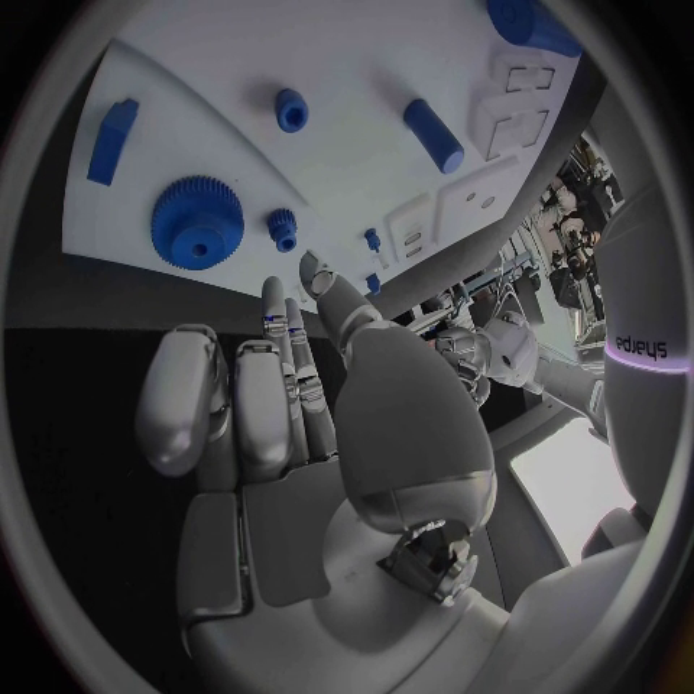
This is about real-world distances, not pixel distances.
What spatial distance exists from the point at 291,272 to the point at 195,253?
0.118 metres

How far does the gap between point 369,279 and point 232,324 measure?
0.216 metres

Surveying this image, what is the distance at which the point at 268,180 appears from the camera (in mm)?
100

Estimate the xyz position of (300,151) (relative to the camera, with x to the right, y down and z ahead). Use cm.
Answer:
(-2.4, -8.9, 8.8)

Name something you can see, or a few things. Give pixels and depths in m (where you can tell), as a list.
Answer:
- large blue gear [195,220]: 0.077 m
- blue block [110,140]
- small blue gear [281,223]: 0.117 m

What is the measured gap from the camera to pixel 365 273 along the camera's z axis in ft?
0.926

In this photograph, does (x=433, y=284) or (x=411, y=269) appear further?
(x=433, y=284)

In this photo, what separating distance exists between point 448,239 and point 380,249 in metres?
0.131

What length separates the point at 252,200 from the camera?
0.350 feet

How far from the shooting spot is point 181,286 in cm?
14.8

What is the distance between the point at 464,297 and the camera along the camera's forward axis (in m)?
1.183

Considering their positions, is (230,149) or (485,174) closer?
(230,149)

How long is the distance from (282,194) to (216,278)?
9.5 cm

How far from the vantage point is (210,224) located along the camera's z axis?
3.31 inches

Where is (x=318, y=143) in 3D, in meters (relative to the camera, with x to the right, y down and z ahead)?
(-0.013, -0.093, 0.088)

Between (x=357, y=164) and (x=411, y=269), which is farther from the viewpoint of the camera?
(x=411, y=269)

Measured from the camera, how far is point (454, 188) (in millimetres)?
159

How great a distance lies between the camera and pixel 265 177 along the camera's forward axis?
0.097 metres
